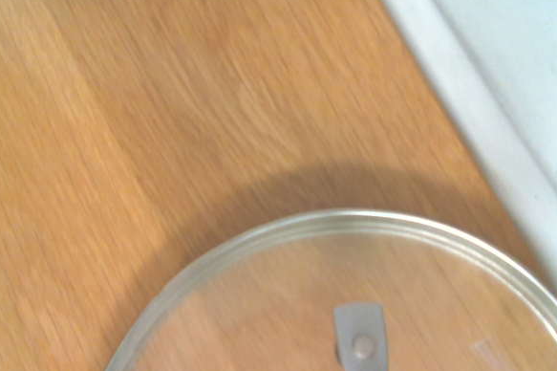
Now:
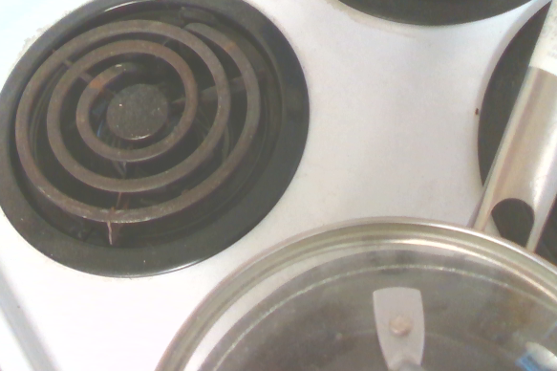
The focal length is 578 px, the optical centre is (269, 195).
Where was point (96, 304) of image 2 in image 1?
[536, 2]
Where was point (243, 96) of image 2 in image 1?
out of view
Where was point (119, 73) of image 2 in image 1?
out of view
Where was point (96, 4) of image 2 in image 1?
out of view
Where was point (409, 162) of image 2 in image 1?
out of view
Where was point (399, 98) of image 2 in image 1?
out of view
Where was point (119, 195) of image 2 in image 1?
out of view
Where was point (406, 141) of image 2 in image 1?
out of view
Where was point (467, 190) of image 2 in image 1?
out of view
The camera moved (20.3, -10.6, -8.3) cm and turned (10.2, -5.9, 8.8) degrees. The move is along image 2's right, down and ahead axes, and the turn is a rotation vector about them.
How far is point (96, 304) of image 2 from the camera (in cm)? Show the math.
In image 1: (536, 2)
Lens distortion: small
With the camera's turn undone = (536, 2) rotated by (-10.2, 5.9, -8.8) degrees = (571, 61)
Shift in x = 571 - 96 = 475 px
Pixels from centre = 571 - 269 = 302 px
Depth = (focal length * move right - pixels from centre * move ahead) / shift = (578 * 20.3 - 302 * (-8.3)) / 475 = (11733.4 - (-2506.6)) / 475 = 14240 / 475 = 30.0 cm
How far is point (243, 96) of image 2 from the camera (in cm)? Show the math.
In image 1: out of view, so can't triangulate
Depth by eye ≈ 32.9 cm
